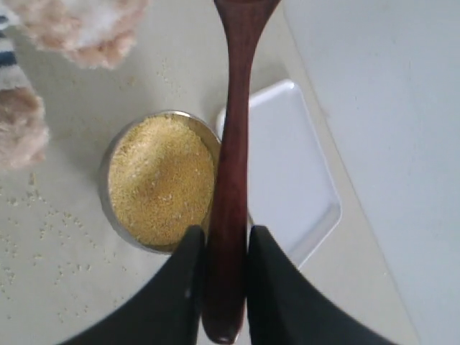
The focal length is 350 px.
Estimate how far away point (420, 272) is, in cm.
66.2
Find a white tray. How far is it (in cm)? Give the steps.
Location: (292, 198)
Edges: (254, 94), (311, 253)
Span in the image = √((311 − 254)² + (253 − 94)²) = 169 px
True span ≈ 25.8 cm
Distance from the camera = focal length × true span / span in the image = 350 × 25.8 / 169 = 53.4 cm
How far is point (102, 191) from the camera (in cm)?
29.5
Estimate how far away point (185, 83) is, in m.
0.434
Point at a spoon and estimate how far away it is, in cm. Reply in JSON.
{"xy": [245, 18], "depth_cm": 12.8}
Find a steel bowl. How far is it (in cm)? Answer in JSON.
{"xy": [210, 139], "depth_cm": 38.0}
